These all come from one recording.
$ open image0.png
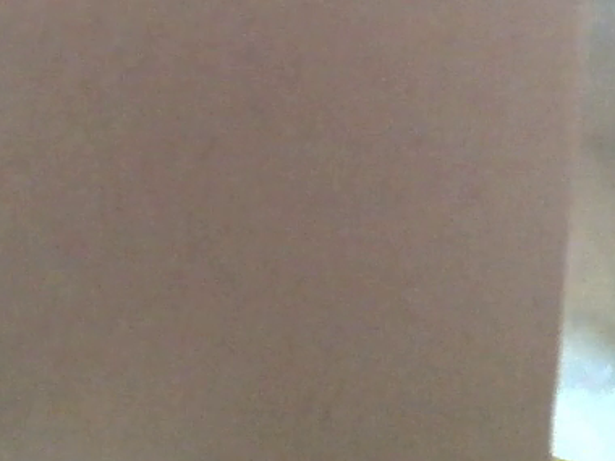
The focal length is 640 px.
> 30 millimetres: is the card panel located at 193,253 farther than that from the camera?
Yes
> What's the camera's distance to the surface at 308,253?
About 47 millimetres
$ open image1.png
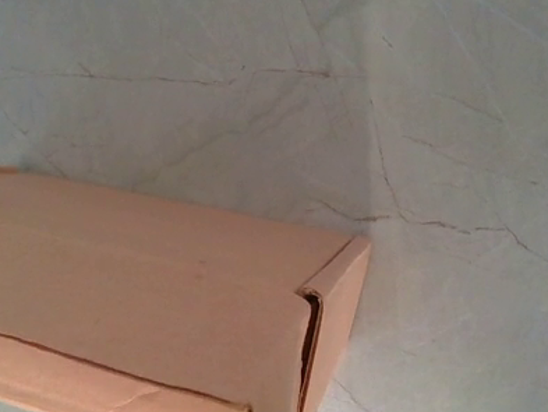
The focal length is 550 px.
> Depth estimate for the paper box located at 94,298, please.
About 102 millimetres
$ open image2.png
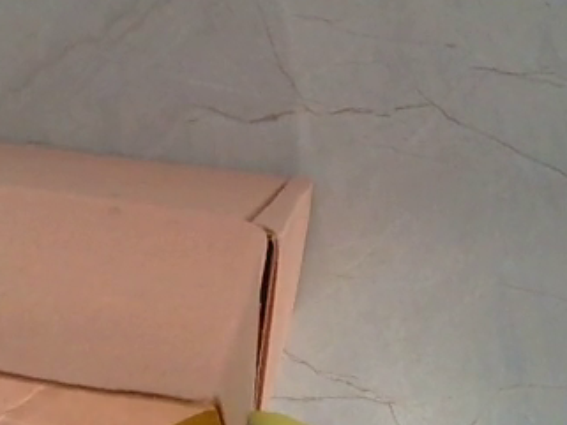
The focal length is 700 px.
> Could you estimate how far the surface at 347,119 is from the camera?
About 203 millimetres
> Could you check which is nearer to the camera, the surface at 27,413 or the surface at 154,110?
The surface at 27,413
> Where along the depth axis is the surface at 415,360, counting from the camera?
About 203 millimetres
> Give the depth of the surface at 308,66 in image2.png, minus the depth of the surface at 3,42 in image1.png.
-33 millimetres
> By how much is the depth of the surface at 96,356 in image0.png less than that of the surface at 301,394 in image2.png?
159 millimetres
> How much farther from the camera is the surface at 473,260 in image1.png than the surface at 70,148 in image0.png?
149 millimetres
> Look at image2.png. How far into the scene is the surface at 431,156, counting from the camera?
About 202 millimetres
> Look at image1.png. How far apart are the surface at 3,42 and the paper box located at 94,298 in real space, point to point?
About 178 millimetres
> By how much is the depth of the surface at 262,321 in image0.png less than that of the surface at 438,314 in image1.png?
146 millimetres
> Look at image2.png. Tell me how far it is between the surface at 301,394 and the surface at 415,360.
About 34 millimetres
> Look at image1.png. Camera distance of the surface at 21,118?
About 235 millimetres
